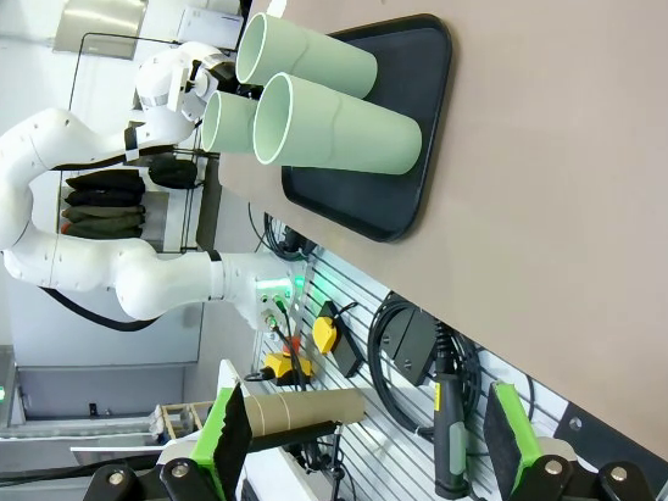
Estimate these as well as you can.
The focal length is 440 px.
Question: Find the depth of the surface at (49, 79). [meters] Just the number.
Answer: 3.33

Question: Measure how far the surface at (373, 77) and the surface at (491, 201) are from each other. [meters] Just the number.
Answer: 0.25

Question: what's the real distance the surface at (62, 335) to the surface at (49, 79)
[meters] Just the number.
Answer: 2.49

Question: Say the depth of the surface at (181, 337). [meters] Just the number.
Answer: 4.39

